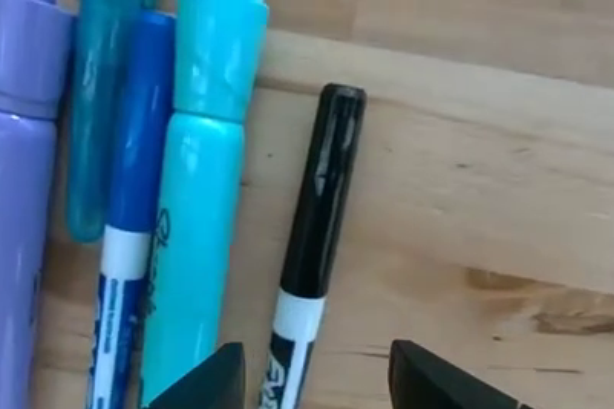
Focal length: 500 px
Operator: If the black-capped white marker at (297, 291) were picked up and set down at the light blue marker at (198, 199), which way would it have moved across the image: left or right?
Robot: Left
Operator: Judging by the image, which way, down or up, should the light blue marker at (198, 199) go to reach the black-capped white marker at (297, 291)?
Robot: Down
